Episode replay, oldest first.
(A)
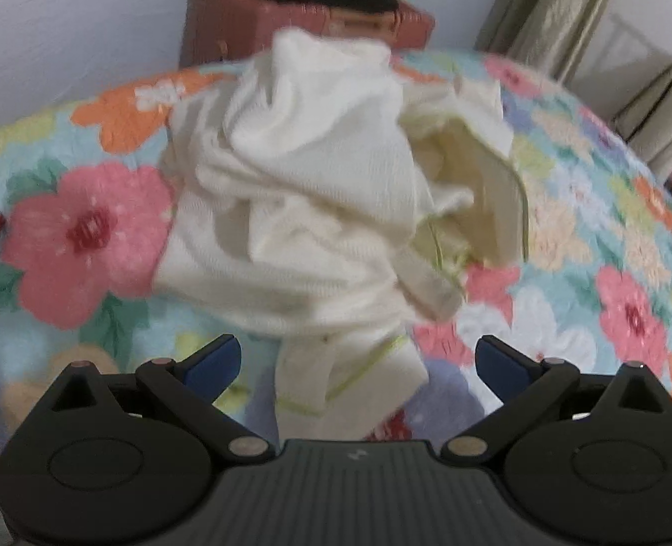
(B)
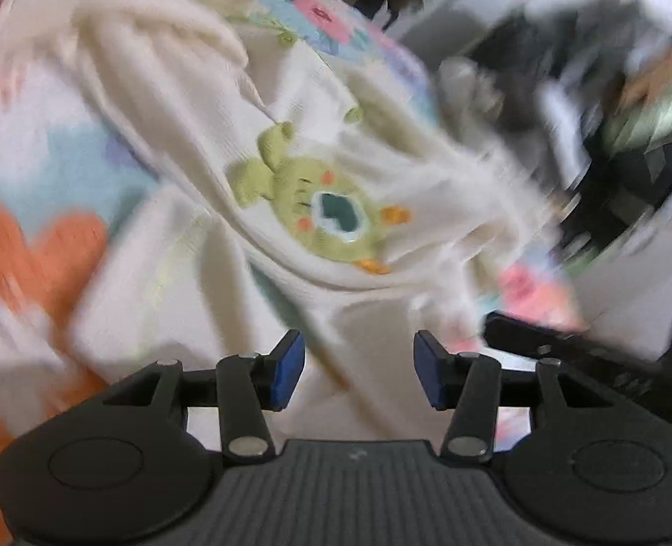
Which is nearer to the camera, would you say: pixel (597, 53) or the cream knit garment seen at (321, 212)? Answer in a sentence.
The cream knit garment seen at (321, 212) is closer.
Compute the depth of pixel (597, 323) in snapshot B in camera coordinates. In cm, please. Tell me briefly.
Roughly 285.2 cm from the viewpoint.
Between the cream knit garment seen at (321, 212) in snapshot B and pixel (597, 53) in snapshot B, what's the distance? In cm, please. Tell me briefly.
Around 139.8 cm.
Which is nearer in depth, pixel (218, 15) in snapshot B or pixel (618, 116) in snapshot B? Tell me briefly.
Pixel (218, 15) in snapshot B, it seems.
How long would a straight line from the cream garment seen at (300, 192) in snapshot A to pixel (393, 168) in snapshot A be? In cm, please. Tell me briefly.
About 5.5 cm apart.
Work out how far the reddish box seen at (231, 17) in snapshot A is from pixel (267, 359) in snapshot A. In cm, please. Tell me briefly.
Roughly 53.6 cm in a straight line.
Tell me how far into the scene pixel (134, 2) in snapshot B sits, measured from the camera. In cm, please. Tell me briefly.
Around 19.4 cm.
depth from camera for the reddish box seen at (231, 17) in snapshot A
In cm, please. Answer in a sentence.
That's 47.4 cm.
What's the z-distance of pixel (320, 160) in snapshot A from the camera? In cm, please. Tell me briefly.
Roughly 20.7 cm from the viewpoint.
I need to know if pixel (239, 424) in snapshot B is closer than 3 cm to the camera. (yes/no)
No.
